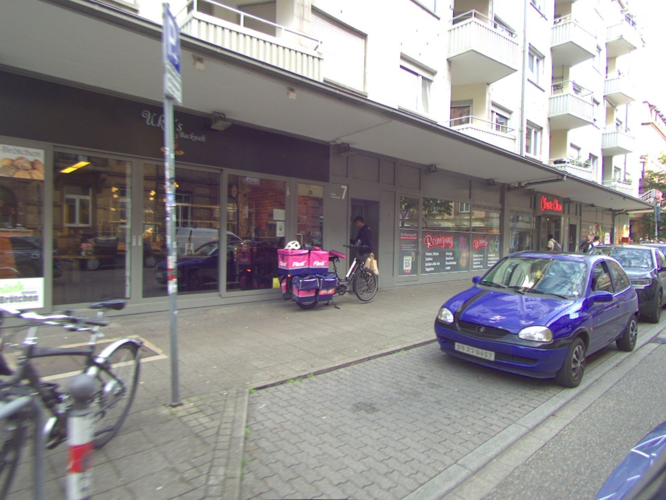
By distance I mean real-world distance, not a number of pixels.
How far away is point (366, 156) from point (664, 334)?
22.0ft

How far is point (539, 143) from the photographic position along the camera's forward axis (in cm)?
1703

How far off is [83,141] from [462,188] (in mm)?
10868

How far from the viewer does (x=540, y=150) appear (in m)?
17.0

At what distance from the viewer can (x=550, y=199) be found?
18502 millimetres

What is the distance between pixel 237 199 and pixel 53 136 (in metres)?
6.64

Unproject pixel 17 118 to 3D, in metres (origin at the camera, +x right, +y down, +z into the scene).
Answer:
(-4.16, -1.66, 5.23)

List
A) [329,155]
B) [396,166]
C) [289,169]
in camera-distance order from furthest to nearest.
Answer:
[396,166], [329,155], [289,169]

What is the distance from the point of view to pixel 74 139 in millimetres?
5674

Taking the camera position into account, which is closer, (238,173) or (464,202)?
(238,173)

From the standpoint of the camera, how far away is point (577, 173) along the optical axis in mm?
14726

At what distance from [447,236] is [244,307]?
294 inches

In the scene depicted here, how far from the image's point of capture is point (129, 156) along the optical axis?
20.7 feet

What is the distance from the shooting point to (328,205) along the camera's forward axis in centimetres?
927

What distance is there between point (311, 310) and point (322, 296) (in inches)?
12.7

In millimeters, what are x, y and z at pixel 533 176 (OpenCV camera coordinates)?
(6913, -2468, 14669)

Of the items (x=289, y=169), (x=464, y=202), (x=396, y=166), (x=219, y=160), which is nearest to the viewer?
(x=219, y=160)

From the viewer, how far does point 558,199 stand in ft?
62.7

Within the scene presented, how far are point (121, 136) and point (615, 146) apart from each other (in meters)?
25.4

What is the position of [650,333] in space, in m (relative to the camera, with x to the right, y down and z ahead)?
(5.49, 1.39, 7.46)

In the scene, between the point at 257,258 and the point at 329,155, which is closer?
the point at 257,258

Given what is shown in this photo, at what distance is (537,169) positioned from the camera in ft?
44.6

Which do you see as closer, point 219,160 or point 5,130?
point 5,130
